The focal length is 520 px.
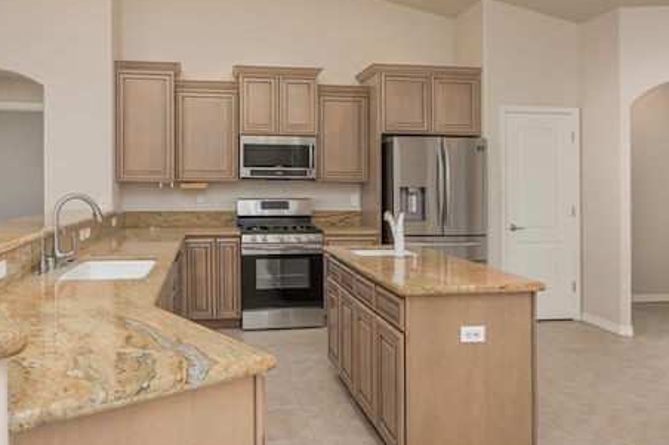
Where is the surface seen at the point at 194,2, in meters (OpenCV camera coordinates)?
(-1.43, -2.26, 5.13)

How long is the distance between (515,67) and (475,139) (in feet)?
2.80

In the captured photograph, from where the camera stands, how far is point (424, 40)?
569cm

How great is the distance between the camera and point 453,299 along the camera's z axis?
7.73 ft

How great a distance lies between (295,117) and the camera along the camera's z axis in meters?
4.99

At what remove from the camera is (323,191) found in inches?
218

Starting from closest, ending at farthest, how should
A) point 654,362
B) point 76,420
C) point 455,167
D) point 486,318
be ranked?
point 76,420
point 486,318
point 654,362
point 455,167

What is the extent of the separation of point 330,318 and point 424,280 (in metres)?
1.37

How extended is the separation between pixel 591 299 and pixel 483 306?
3.36 meters

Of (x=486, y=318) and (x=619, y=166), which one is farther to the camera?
(x=619, y=166)

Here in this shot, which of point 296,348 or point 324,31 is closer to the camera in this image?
point 296,348

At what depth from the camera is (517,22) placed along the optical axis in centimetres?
506

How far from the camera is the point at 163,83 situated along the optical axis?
4.68 m

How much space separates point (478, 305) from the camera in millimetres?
2374

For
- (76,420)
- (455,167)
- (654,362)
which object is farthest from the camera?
(455,167)

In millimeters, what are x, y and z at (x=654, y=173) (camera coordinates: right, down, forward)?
(3584, -566, 6182)

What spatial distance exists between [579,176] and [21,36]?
5.29 m

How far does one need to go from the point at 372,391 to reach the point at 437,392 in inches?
19.8

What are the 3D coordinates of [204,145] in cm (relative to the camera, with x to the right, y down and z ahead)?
(-124, -74, 488)

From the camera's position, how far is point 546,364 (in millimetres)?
4081

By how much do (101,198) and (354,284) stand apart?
2.65m

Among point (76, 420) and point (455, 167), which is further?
point (455, 167)

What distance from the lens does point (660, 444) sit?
9.48 feet
